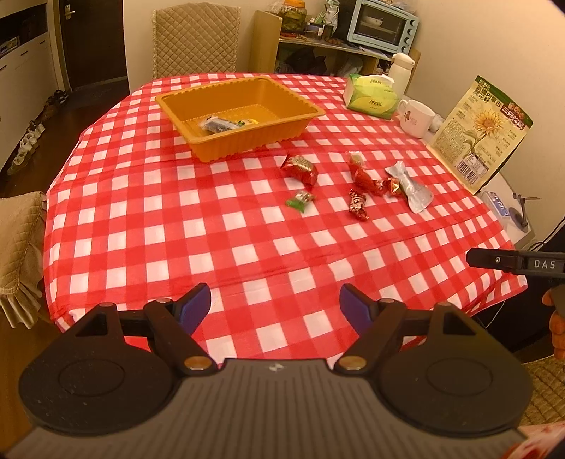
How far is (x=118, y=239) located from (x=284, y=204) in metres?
0.24

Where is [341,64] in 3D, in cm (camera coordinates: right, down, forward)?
(40.9, -99.3, 140.1)

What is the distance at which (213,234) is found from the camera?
1.101 feet

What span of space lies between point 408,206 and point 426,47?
134.6 centimetres

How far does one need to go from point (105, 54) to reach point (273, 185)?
3.06 m

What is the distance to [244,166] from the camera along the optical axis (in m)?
0.42

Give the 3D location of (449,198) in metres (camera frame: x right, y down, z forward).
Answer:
(0.370, -0.053, 0.474)

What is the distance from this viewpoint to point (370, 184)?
419 mm

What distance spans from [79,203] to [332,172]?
426 mm

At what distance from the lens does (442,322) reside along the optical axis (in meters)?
0.07

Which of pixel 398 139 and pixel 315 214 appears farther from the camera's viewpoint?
pixel 398 139

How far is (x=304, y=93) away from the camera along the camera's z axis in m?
0.67

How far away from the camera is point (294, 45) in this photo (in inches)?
51.91

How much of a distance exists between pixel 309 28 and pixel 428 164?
99.8 cm

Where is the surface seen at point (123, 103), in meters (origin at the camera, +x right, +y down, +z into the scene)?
(-0.386, -0.304, 0.536)

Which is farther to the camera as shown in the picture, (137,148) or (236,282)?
(137,148)

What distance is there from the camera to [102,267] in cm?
27.6

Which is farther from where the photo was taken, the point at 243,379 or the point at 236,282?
the point at 236,282

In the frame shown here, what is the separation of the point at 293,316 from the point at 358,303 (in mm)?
184

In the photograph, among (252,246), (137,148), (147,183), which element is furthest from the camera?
(137,148)

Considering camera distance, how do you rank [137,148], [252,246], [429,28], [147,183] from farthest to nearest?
[429,28]
[137,148]
[147,183]
[252,246]

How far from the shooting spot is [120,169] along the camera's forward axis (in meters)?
0.38

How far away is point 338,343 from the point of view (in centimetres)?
26.6
